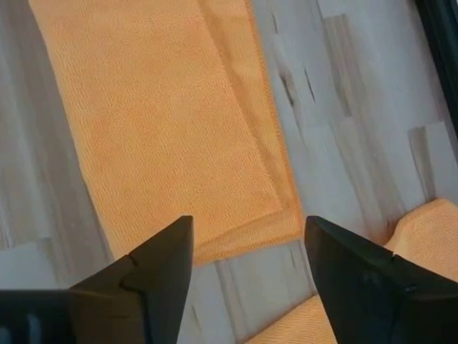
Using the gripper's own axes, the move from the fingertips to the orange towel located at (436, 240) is 18cm to the right, 9cm down and 13cm forward.
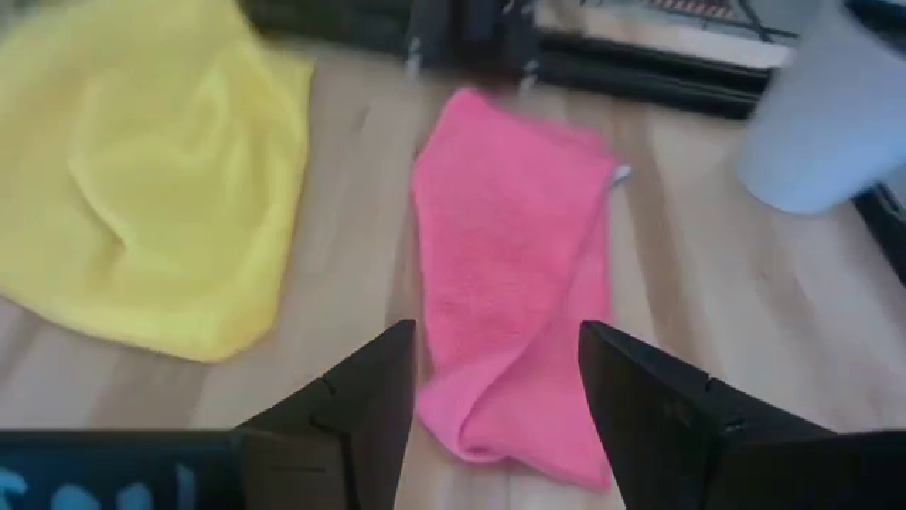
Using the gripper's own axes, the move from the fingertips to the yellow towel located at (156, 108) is 22cm to the left, 4cm up and 24cm forward.
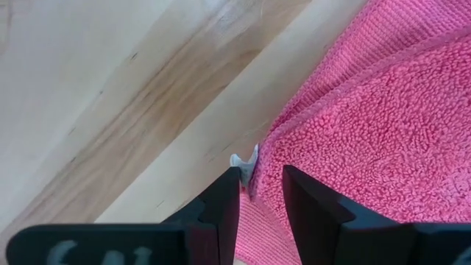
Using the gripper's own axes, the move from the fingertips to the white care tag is 1cm to the left, 0cm up and 1cm forward.
